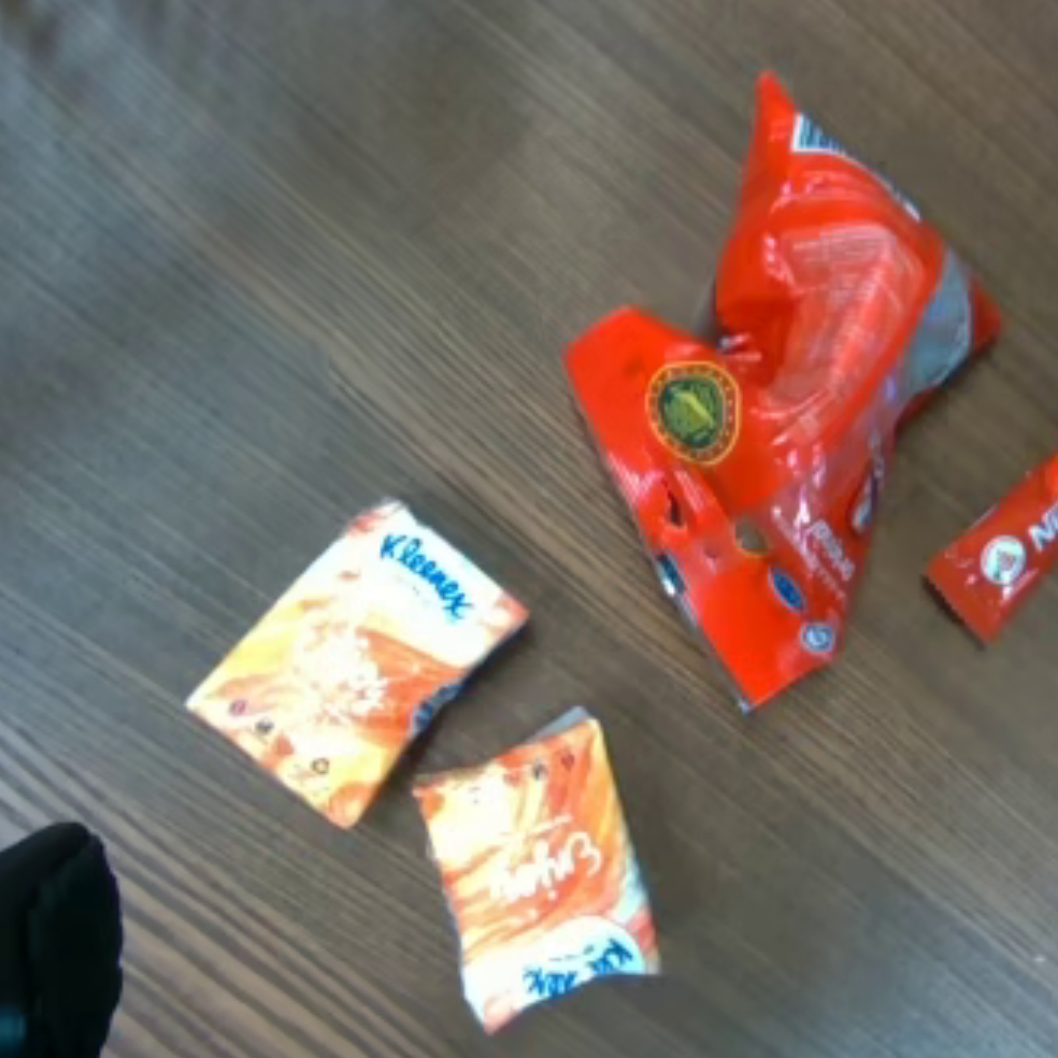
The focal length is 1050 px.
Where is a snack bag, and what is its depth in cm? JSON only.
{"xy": [743, 417], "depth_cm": 26.4}
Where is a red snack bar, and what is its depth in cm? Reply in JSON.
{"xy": [985, 572], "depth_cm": 33.2}
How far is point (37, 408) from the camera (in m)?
0.276
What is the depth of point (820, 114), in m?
0.340
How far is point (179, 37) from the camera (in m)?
0.292
